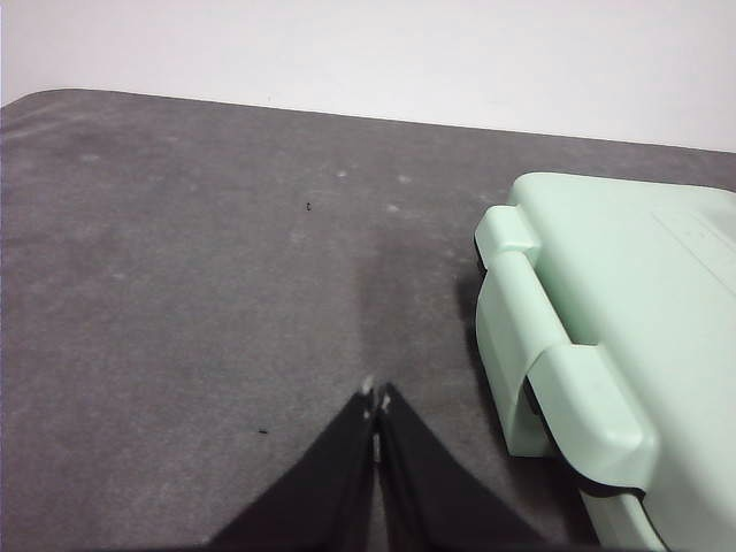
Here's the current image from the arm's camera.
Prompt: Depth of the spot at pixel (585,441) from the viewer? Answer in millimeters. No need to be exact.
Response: 178

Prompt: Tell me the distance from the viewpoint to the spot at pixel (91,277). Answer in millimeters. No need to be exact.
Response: 337

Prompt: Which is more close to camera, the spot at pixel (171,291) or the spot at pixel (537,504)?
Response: spot at pixel (537,504)

